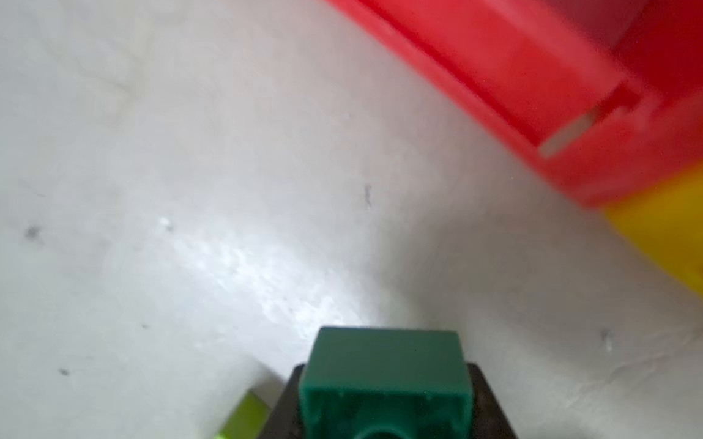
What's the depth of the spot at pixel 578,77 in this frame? approximately 64 mm
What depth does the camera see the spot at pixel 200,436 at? approximately 157 mm
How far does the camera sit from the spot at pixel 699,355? approximately 113 mm
